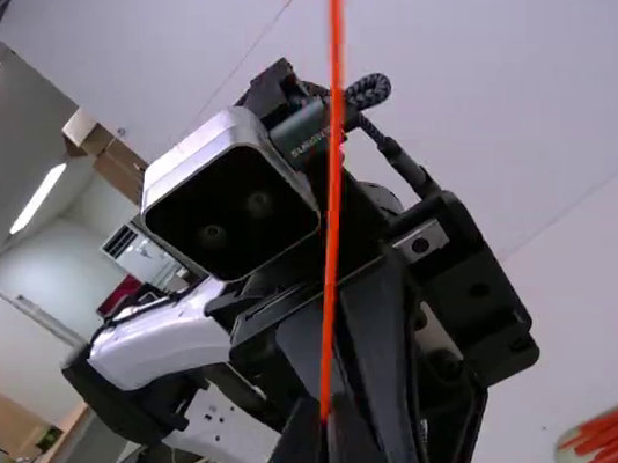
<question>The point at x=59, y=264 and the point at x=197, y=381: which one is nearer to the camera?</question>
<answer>The point at x=197, y=381 is nearer the lens.</answer>
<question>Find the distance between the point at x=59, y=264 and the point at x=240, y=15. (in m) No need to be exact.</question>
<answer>Somewhere around 4.31 m.</answer>
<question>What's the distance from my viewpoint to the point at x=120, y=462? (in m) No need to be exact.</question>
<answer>Estimated at 1.93 m.</answer>
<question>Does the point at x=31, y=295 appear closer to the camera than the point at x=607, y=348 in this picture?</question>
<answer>no</answer>
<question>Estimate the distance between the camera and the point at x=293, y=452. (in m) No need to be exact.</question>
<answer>0.07 m.</answer>
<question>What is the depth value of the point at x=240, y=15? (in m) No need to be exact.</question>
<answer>Roughly 0.76 m.</answer>
